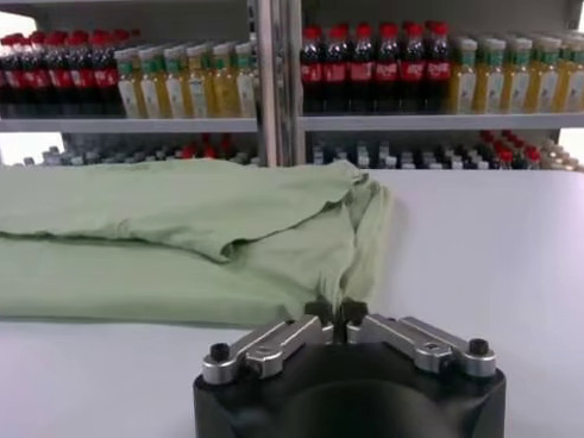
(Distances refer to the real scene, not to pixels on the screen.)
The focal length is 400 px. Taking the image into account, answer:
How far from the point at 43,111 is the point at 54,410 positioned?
1.361m

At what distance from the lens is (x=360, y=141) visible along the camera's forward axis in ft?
4.446

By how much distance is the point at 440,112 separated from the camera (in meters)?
1.102

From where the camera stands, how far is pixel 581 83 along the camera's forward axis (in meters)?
0.991

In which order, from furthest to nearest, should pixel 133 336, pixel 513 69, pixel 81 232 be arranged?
pixel 513 69 → pixel 81 232 → pixel 133 336

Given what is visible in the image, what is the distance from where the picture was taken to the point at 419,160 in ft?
4.144

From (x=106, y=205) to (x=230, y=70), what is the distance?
870 millimetres

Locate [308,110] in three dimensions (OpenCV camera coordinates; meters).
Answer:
(0.052, -0.319, 1.163)

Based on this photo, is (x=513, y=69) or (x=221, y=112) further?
(x=221, y=112)

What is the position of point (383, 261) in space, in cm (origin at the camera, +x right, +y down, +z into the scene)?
(6.5, 3.0, 27.1)

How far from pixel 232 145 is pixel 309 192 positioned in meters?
1.062

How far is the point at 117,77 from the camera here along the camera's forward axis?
1.218 metres

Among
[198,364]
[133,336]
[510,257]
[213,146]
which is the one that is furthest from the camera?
[213,146]

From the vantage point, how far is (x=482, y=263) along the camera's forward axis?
260 millimetres

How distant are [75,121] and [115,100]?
0.134m

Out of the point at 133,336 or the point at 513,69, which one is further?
the point at 513,69

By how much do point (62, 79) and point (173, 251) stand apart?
3.898 feet

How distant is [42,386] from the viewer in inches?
7.48

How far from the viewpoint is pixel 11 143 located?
2.077 meters

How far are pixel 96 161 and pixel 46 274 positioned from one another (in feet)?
4.030

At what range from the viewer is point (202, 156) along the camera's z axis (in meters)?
1.314

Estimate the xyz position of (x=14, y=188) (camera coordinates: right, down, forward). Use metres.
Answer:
(-0.299, -0.033, 0.453)
